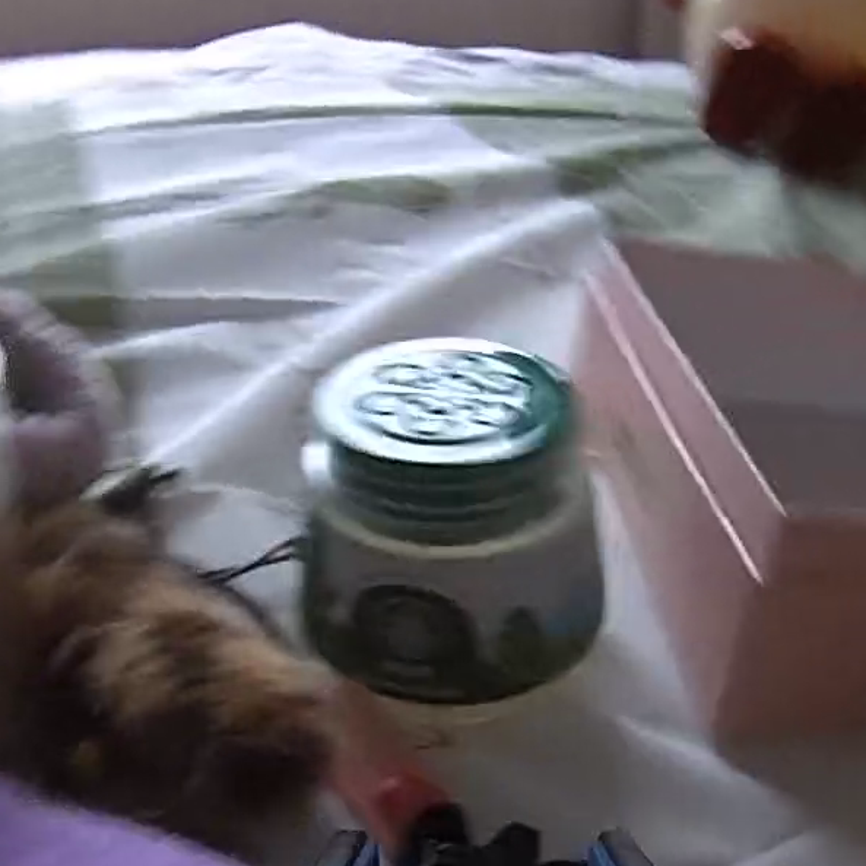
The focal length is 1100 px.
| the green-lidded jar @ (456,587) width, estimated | 70 mm. |
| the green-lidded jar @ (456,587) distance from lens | 255 mm. |
